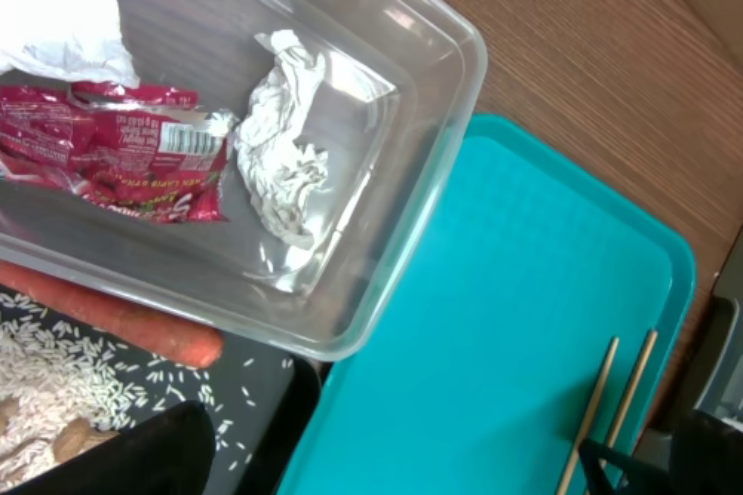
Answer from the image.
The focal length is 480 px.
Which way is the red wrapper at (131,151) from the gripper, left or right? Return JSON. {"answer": "left"}
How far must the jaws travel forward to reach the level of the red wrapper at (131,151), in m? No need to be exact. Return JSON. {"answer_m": 0.19}
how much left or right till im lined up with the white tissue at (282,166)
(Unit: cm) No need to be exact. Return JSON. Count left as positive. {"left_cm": 9}
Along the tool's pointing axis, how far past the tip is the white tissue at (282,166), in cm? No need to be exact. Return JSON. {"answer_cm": 21}
